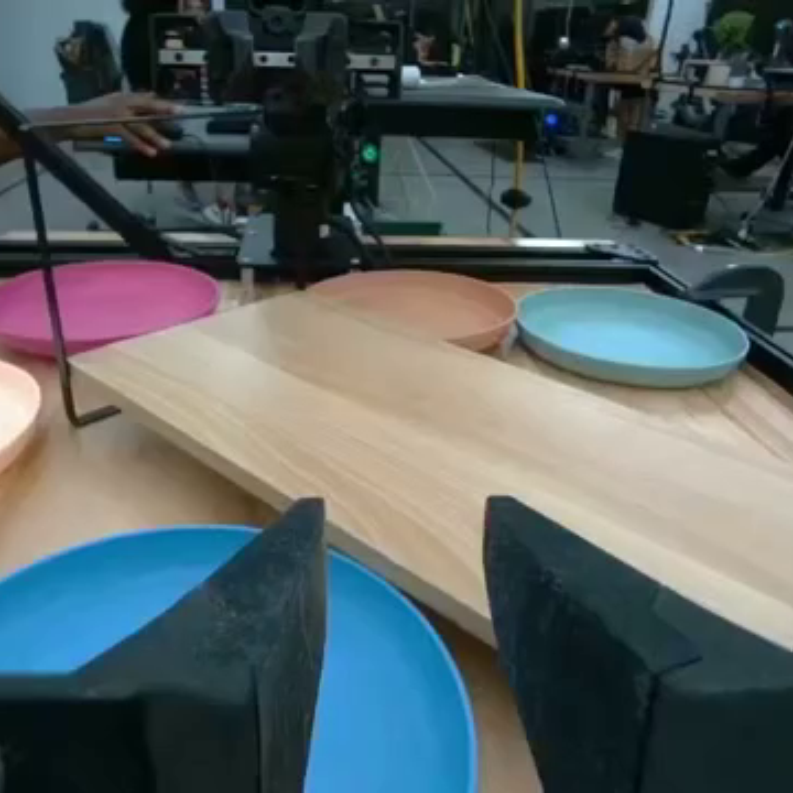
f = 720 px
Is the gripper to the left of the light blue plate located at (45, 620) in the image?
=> nope
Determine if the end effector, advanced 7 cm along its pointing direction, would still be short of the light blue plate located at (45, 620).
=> yep
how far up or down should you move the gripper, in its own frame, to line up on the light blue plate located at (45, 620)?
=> down by 12.8 cm
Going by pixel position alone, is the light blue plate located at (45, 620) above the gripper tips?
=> nope
